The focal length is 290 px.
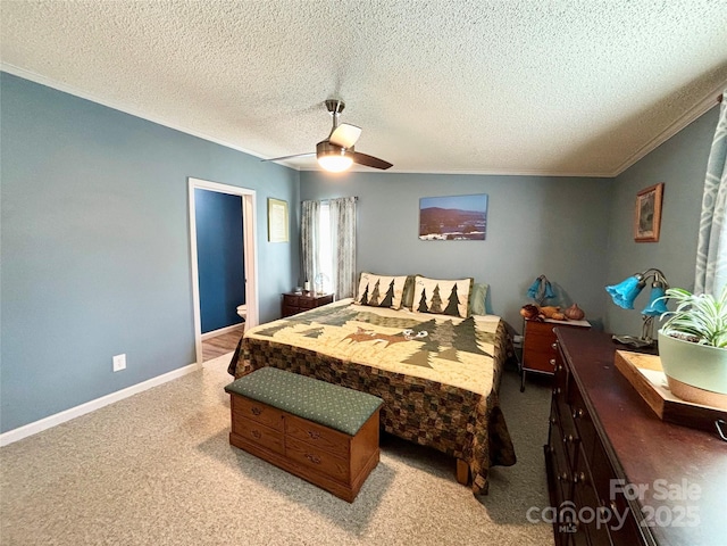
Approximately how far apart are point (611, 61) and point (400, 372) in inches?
77.9

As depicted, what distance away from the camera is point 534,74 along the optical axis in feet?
5.17

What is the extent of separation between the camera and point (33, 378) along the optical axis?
6.91ft

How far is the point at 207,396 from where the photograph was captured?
2.69 m

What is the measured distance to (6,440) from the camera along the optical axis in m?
2.00

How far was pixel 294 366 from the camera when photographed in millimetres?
2305

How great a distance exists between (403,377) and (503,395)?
148cm

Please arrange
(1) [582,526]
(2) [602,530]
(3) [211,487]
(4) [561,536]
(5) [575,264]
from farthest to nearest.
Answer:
1. (5) [575,264]
2. (3) [211,487]
3. (4) [561,536]
4. (1) [582,526]
5. (2) [602,530]

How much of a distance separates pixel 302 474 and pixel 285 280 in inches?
118

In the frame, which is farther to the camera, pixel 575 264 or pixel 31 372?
pixel 575 264

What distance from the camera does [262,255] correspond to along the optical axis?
399 cm

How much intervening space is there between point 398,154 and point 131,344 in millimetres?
3163

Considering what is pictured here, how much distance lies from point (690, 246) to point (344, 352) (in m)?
2.24

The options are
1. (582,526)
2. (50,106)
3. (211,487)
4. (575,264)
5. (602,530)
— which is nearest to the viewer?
(602,530)

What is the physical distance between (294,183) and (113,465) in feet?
12.1

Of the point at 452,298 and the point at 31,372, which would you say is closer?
the point at 31,372

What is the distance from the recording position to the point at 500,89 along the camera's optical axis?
5.74ft

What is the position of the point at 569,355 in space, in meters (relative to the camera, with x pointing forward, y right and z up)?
(1.36, 0.96, -0.38)

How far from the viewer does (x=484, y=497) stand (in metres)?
1.67

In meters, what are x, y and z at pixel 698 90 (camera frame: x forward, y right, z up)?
(1.57, 1.78, 0.97)

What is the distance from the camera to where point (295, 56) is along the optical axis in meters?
1.60

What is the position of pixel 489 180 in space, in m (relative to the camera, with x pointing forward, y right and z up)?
(3.55, 1.51, 1.12)

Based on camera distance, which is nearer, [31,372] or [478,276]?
[31,372]
